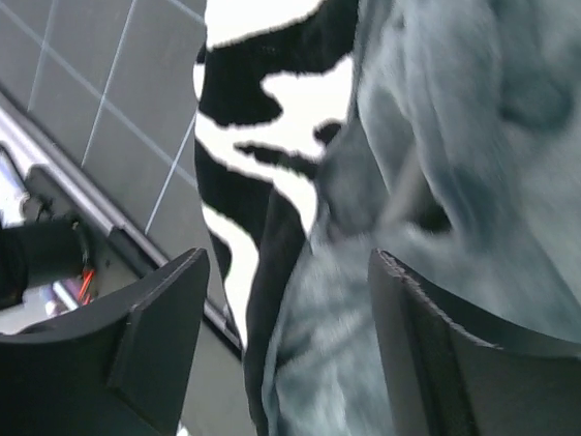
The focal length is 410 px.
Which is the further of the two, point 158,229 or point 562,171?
point 158,229

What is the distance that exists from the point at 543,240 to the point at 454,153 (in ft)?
0.203

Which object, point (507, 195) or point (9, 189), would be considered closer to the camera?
point (507, 195)

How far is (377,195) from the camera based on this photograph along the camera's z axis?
23.2 centimetres

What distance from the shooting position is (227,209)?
0.281m

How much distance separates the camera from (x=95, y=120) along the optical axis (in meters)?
0.377

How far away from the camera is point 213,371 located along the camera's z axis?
0.340 meters

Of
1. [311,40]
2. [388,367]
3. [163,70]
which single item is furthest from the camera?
[163,70]

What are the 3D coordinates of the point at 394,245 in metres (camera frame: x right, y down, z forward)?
(0.059, 0.016, 0.231)

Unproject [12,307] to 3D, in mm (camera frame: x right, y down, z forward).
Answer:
(-219, 70, 319)

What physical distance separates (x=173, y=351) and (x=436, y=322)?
0.069 meters

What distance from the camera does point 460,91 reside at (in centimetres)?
18.2

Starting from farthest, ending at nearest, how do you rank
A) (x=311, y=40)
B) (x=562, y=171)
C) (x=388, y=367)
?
1. (x=311, y=40)
2. (x=562, y=171)
3. (x=388, y=367)

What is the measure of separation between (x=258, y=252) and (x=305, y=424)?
124mm

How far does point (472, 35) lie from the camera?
0.178 m

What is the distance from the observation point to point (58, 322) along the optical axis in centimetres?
8.0

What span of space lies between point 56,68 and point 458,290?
415mm

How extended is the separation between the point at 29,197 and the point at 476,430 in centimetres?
48.3

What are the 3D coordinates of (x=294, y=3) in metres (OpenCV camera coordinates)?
(0.002, -0.123, 0.229)

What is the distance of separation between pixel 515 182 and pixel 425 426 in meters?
0.145

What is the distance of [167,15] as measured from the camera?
312 millimetres

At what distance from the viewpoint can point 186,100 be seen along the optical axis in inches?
12.38

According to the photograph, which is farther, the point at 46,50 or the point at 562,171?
the point at 46,50
